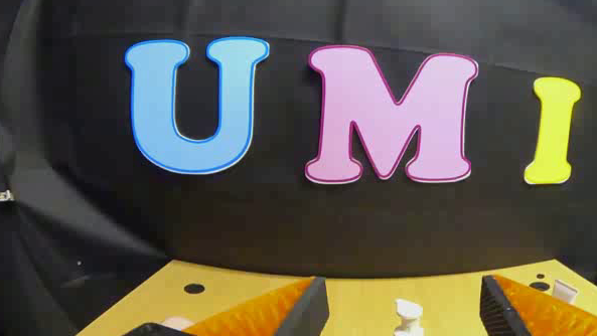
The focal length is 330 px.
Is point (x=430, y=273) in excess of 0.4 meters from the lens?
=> yes
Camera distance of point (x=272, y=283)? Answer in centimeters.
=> 80 centimeters from the camera.
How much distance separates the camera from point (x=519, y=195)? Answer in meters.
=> About 0.66 meters.
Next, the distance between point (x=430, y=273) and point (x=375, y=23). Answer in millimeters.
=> They're about 695 millimeters apart.
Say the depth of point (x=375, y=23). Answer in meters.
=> Roughly 0.61 meters from the viewpoint.
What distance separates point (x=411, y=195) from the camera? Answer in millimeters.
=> Somewhere near 684 millimeters.
